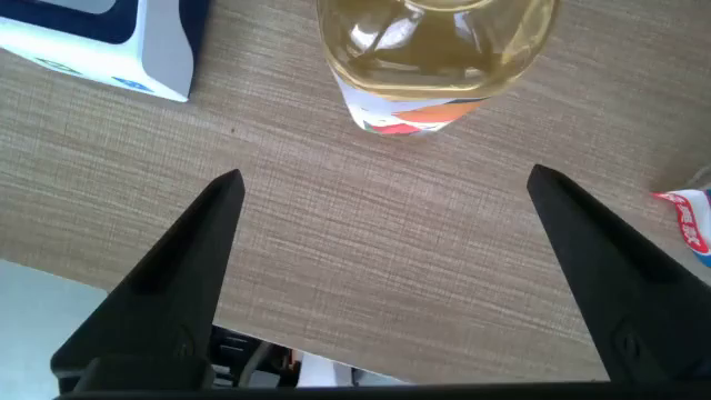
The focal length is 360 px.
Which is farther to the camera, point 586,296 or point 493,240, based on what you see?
point 493,240

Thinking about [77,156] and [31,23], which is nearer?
[31,23]

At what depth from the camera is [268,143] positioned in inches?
9.28

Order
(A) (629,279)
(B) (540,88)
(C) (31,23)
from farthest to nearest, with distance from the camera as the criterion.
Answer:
(B) (540,88) → (C) (31,23) → (A) (629,279)

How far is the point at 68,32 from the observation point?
6.82 inches

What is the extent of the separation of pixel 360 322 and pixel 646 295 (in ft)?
0.621

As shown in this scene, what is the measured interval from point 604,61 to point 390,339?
22.5cm

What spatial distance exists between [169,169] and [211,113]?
4.6cm

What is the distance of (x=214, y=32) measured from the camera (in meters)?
0.233

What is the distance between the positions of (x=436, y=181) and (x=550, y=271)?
9.6cm

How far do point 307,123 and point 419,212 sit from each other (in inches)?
3.64

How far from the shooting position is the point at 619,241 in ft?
0.270

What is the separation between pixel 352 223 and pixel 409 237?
3.8 cm

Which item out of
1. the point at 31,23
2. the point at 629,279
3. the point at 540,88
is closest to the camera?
the point at 629,279

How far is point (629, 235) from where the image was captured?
0.275 ft

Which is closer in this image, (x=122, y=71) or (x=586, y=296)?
(x=586, y=296)

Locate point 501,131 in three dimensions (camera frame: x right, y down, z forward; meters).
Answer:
(0.093, -0.043, 0.232)

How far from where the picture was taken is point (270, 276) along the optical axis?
9.47 inches

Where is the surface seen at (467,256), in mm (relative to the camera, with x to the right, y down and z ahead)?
(73, 38, 237)

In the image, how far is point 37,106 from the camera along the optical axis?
0.782 ft

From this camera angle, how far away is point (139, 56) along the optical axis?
181mm

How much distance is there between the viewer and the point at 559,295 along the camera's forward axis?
238mm

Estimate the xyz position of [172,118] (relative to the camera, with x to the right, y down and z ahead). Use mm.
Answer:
(-120, -53, 236)
